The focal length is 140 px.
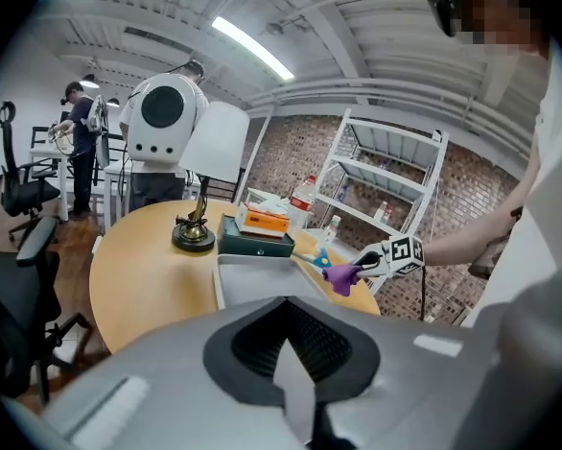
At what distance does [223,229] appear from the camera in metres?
0.382

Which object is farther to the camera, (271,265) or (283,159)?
(283,159)

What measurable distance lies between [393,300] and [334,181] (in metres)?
1.627

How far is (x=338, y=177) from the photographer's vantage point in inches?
69.92

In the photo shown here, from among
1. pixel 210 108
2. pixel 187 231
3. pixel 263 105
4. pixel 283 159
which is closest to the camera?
pixel 210 108

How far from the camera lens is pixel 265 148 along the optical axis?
9.202 ft

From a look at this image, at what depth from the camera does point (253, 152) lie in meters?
2.943

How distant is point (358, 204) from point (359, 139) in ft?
2.489

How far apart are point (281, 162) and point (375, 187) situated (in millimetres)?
1651

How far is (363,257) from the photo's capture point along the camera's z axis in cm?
38.2

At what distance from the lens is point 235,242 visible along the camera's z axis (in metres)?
0.388

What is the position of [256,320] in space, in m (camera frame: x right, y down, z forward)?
(-0.014, 0.054, 0.071)

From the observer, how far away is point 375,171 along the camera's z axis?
1.017 meters

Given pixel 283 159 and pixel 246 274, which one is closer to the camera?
pixel 246 274

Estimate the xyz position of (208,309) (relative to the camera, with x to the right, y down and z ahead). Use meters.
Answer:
(-0.132, 0.154, 0.226)

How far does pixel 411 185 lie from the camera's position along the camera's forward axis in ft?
2.759

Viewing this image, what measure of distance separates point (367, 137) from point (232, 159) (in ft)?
5.125

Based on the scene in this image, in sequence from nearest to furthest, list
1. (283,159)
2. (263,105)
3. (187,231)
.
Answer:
1. (187,231)
2. (283,159)
3. (263,105)

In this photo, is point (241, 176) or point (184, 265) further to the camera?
point (241, 176)

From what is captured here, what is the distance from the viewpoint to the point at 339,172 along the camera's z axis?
1765mm

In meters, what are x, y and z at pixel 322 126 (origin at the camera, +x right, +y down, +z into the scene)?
(0.659, -1.573, 1.992)

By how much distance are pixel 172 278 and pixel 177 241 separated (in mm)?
123

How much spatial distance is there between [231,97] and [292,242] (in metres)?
4.280
